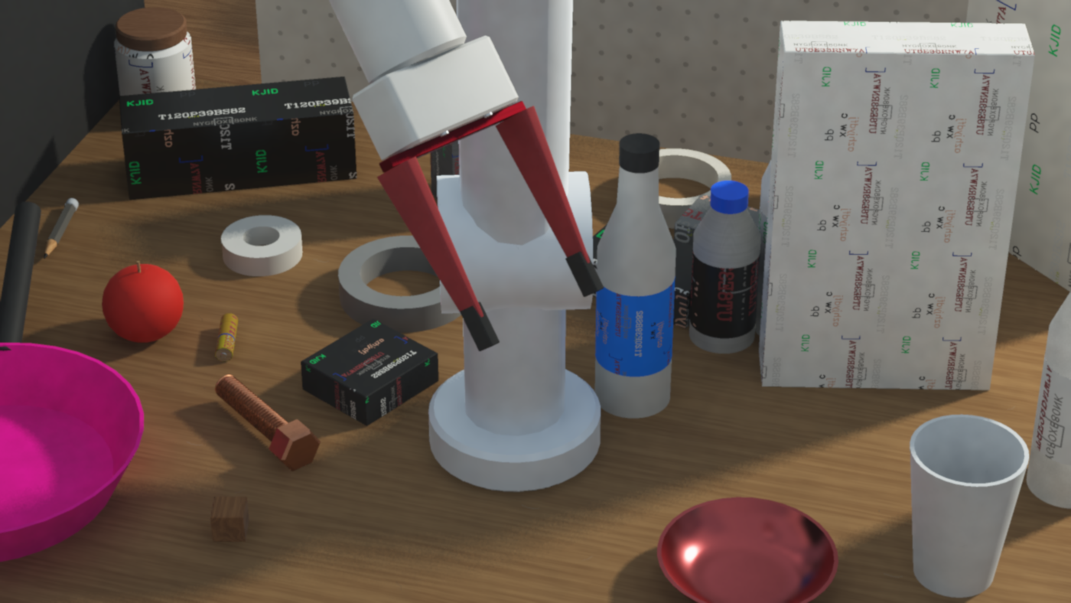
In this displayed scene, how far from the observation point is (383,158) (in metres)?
1.26

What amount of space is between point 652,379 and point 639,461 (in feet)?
0.23

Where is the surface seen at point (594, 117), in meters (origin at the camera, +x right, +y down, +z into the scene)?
(0.064, -0.202, 2.544)

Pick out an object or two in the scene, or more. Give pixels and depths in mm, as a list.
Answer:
- battery [226,337]: 1880 mm
- box [238,138]: 2070 mm

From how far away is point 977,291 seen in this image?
179.1cm

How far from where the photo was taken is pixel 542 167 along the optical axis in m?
1.30

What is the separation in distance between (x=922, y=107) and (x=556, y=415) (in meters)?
0.36

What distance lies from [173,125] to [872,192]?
2.166 ft

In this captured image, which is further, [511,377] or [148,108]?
[148,108]

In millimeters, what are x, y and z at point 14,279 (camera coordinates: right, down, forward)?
(-422, -18, 1872)

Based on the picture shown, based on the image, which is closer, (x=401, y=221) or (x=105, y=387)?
(x=105, y=387)

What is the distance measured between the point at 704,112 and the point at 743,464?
807mm

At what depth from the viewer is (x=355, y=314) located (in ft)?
6.30

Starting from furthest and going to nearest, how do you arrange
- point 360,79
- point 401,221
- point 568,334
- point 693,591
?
point 360,79 → point 401,221 → point 568,334 → point 693,591

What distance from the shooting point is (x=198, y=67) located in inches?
145.29

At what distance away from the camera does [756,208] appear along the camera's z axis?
207.3 cm

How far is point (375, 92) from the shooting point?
4.095 feet

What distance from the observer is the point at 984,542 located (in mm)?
1603
